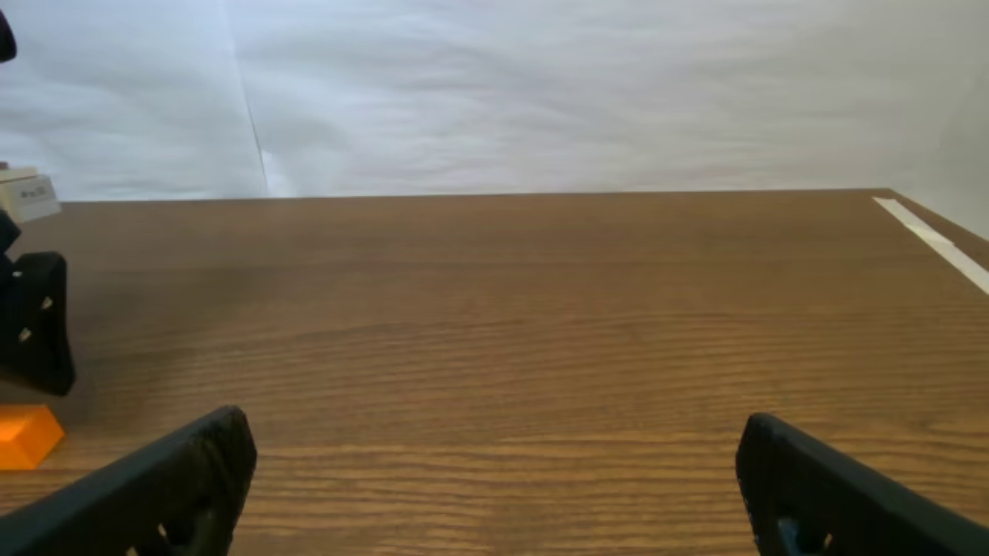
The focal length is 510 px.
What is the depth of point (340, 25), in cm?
52.1
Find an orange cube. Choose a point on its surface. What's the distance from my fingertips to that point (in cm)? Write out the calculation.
Where the fingertips would meet: at (493, 438), depth ≈ 9.9 cm
Orange cube: at (28, 436), depth ≈ 29.2 cm
Ahead = object depth − fingertip depth = 29.2 − 9.9 = 19.3 cm
Right of the fingertips ≈ -26.9 cm
Down from the fingertips ≈ 5.8 cm
Straight-line distance = √(ahead² + right² + down²) = √(19.3² + (-26.9)² + 5.8²) = 33.6 cm
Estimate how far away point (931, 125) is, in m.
0.603
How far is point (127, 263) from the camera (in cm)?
49.2
